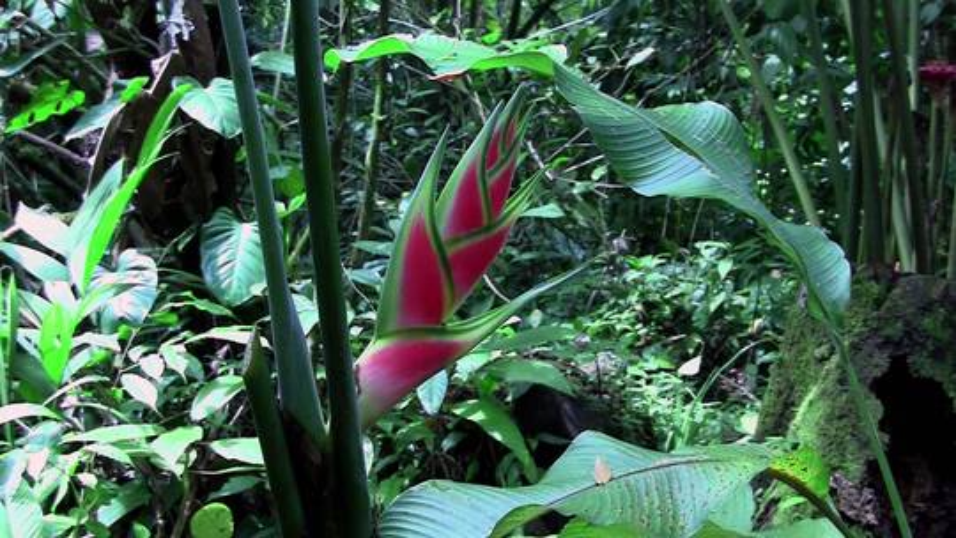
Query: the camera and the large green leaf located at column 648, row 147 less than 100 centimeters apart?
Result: nope
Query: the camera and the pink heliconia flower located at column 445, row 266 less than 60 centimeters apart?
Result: nope
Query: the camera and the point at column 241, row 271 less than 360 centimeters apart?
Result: yep
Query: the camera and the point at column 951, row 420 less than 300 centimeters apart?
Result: yep
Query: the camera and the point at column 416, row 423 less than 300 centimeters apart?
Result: yep
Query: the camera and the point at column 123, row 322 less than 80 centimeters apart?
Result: nope
